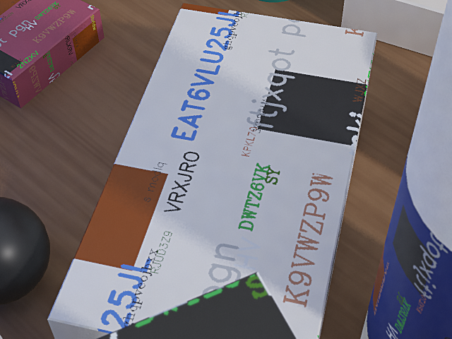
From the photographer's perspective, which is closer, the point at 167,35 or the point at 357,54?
the point at 357,54

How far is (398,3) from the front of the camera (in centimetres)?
53.0

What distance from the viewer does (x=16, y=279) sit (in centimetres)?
40.5

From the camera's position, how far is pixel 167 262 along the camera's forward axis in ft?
1.237

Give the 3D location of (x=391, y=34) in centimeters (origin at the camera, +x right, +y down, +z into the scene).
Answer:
(11.3, -9.2, 55.1)

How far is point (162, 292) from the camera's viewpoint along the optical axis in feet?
1.205

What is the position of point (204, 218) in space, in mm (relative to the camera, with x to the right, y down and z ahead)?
(-10, 24, 392)

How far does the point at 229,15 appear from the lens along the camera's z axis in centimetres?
48.4

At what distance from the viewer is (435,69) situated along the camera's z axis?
9.81 inches

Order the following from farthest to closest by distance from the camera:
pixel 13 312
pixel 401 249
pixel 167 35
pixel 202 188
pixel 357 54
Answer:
pixel 167 35 > pixel 357 54 > pixel 13 312 > pixel 202 188 > pixel 401 249

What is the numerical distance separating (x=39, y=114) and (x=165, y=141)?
13.6cm

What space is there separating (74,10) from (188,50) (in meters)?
0.120

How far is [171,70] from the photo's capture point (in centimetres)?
45.6

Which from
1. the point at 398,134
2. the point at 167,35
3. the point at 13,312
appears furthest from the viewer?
the point at 167,35

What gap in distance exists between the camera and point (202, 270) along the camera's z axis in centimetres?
37.4

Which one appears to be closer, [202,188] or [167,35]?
[202,188]

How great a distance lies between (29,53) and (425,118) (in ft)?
1.069

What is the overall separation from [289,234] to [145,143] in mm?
93

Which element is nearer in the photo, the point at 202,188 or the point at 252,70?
the point at 202,188

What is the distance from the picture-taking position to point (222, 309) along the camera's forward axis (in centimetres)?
22.2

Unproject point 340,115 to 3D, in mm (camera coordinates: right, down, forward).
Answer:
(61, -29, 433)

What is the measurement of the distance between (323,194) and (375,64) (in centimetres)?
17.7

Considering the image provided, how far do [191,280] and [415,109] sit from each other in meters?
0.223
